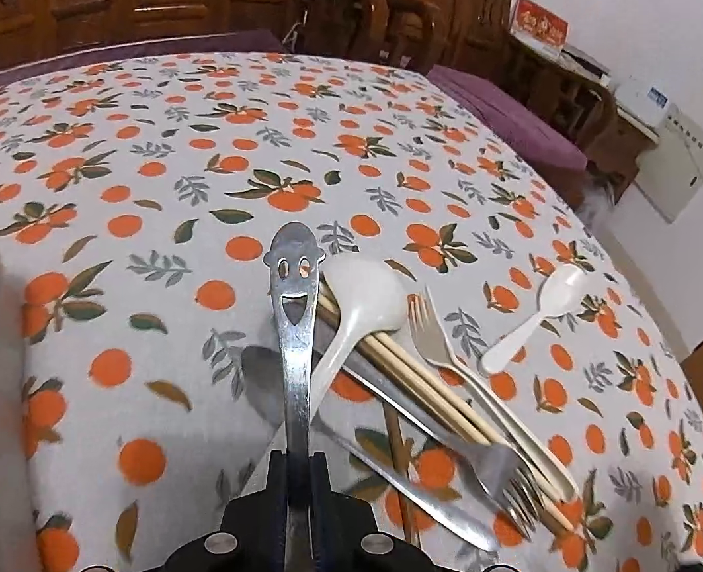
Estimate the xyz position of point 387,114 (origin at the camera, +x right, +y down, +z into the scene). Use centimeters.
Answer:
(4.7, -20.5, 45.4)

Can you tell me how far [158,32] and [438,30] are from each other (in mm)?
741

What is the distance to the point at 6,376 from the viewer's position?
12.3cm

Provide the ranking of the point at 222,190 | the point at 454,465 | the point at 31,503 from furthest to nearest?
the point at 222,190 → the point at 454,465 → the point at 31,503

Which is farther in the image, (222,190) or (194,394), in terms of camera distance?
(222,190)

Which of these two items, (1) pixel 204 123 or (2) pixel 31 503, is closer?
(2) pixel 31 503

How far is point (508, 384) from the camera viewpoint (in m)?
0.224

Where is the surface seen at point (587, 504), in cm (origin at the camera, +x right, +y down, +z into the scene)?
(14.4, 11.7, 18.3)

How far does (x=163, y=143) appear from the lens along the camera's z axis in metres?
0.299

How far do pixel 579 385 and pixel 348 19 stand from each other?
781 mm

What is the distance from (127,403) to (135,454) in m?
0.025

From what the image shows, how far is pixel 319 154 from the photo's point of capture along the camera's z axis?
33.7 centimetres

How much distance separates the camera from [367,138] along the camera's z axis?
0.388m

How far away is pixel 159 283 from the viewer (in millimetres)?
203

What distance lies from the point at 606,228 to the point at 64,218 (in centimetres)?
188.1

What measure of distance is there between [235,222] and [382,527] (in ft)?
0.642

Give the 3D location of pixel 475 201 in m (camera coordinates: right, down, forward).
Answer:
(0.115, -0.081, 0.361)

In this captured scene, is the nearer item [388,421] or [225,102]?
[388,421]

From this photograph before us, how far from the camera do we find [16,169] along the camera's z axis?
24.3 centimetres

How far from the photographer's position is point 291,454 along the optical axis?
111mm

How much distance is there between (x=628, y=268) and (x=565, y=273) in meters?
1.591

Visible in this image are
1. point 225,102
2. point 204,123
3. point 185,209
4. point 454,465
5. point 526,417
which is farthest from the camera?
point 225,102

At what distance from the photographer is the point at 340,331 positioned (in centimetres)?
19.3
